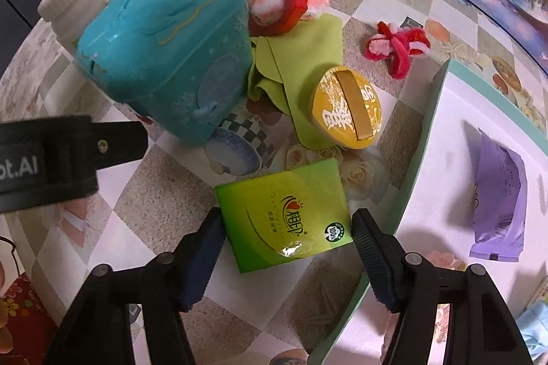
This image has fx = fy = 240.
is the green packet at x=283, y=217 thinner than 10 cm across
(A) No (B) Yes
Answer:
(B)
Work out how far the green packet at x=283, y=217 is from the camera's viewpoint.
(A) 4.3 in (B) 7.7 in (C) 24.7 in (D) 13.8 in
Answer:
(A)
